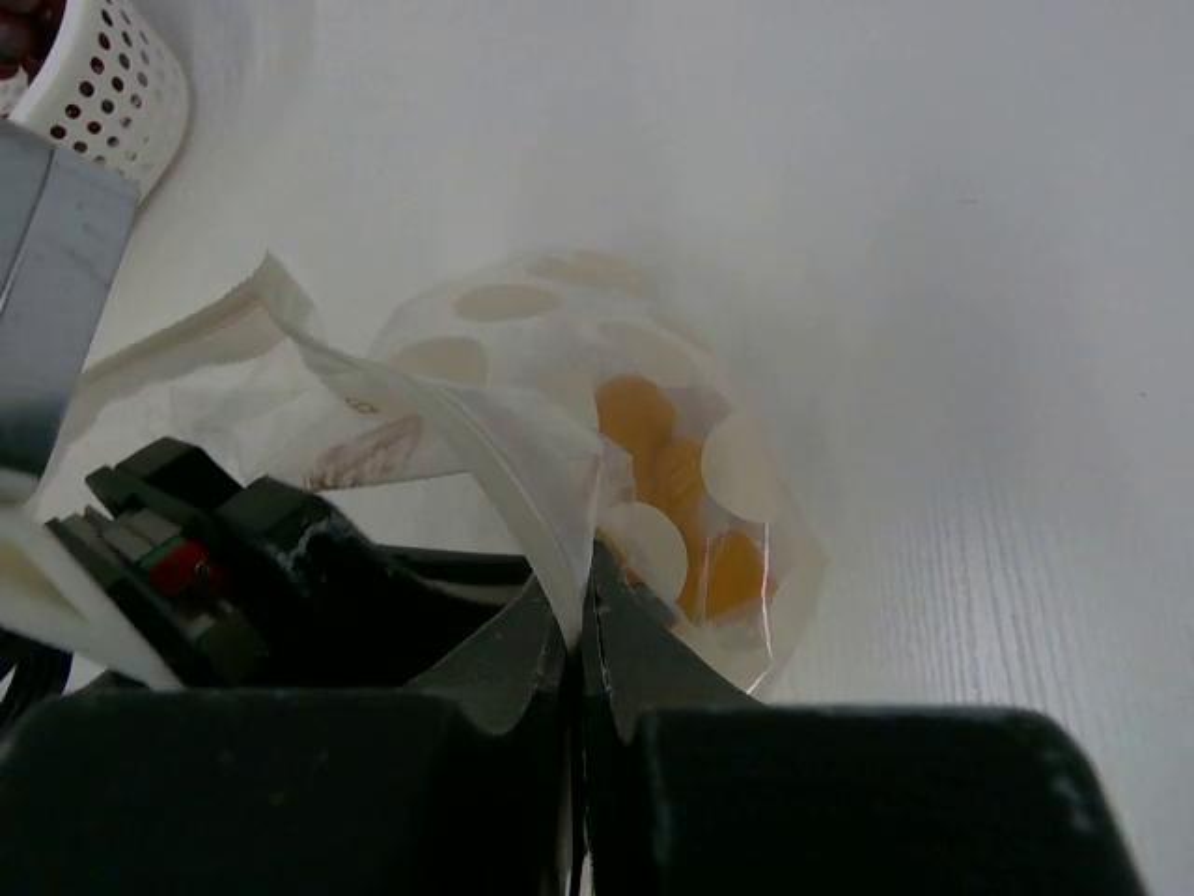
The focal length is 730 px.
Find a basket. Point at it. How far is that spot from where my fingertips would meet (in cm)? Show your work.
Where the fingertips would meet: at (578, 553), depth ≈ 14.9 cm
Basket: at (109, 94), depth ≈ 33.4 cm
Ahead = object depth - fingertip depth = 33.4 - 14.9 = 18.5 cm
Right of the fingertips ≈ -22.2 cm
Down from the fingertips ≈ -18.7 cm
Total distance = √(ahead² + right² + down²) = √(18.5² + (-22.2)² + (-18.7)²) = 34.4 cm
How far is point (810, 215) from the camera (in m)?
0.30
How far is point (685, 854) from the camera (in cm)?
3.0
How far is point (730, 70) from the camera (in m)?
0.32
